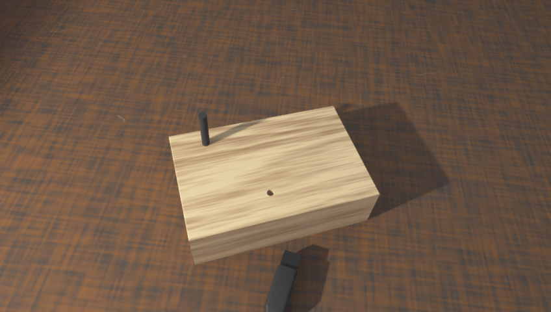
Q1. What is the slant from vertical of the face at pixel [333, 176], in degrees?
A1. 90°

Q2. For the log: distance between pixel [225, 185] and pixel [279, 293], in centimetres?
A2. 8 cm

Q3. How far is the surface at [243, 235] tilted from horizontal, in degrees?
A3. 90°

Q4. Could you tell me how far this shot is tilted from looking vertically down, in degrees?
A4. 37°

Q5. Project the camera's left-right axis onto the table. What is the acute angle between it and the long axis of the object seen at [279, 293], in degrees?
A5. 72°

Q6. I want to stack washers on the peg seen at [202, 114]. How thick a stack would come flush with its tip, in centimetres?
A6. 3 cm

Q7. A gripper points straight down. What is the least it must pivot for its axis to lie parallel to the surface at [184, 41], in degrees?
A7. 90°

